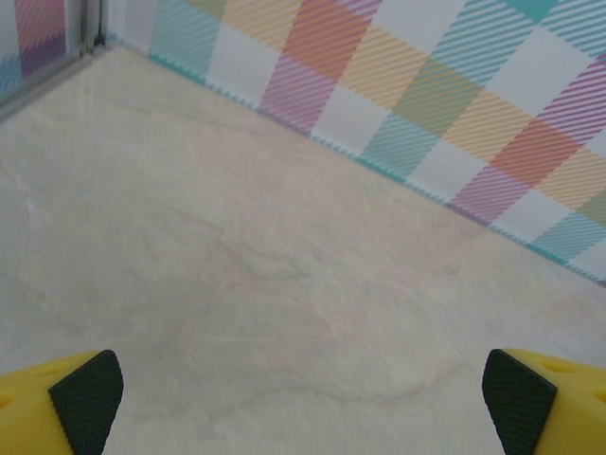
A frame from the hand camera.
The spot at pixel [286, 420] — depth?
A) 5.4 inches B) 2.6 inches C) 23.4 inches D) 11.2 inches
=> D
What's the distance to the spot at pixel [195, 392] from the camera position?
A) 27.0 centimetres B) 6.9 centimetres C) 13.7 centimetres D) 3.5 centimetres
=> A
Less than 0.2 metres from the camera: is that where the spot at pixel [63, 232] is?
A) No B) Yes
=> A
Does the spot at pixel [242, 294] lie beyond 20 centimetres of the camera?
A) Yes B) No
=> A
